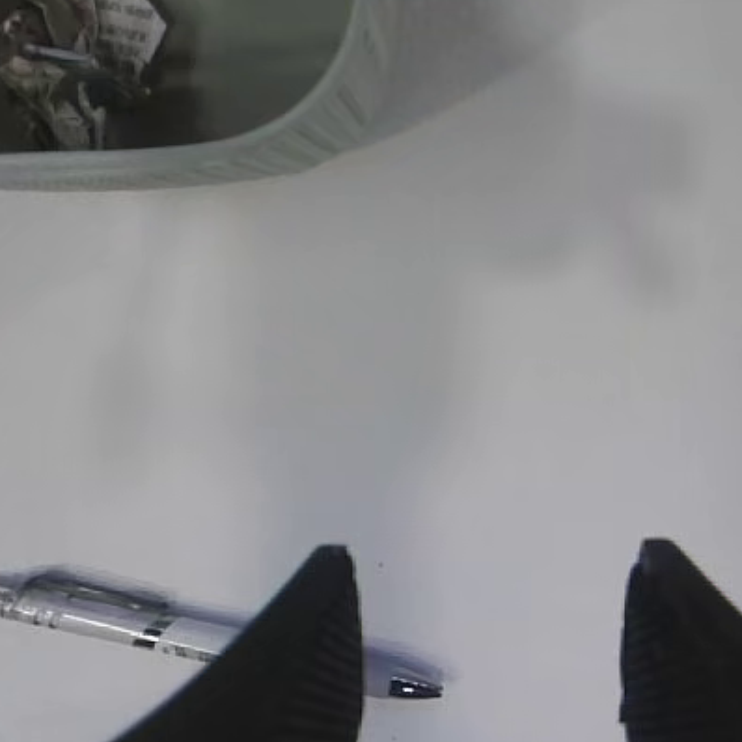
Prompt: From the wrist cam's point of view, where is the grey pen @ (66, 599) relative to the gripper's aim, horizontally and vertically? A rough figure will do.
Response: Left by 13 centimeters, then down by 11 centimeters

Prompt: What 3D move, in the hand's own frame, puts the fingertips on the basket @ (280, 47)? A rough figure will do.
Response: Left by 6 centimeters, then up by 5 centimeters, then forward by 20 centimeters

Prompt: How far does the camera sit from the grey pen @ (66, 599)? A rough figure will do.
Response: 29 centimeters

